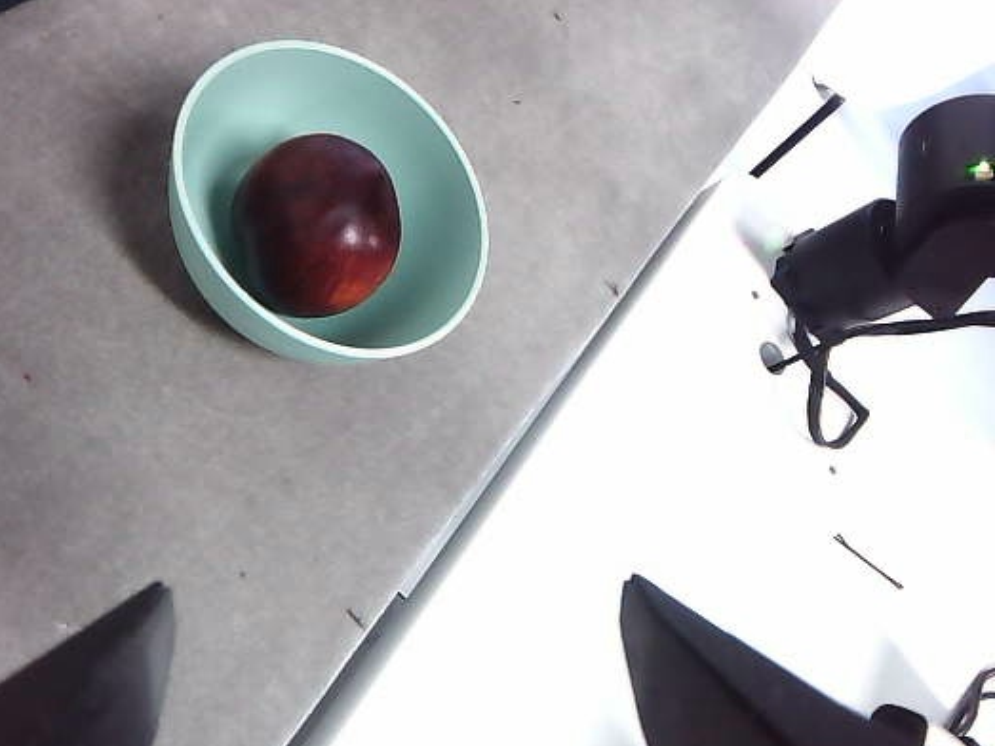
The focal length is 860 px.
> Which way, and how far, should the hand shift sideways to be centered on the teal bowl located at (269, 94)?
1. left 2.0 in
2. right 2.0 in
1
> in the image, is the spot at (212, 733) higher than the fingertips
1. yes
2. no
2
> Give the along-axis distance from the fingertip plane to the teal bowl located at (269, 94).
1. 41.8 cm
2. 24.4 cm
2
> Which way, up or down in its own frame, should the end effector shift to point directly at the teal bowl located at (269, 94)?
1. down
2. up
2
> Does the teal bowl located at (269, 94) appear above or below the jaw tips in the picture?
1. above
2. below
1
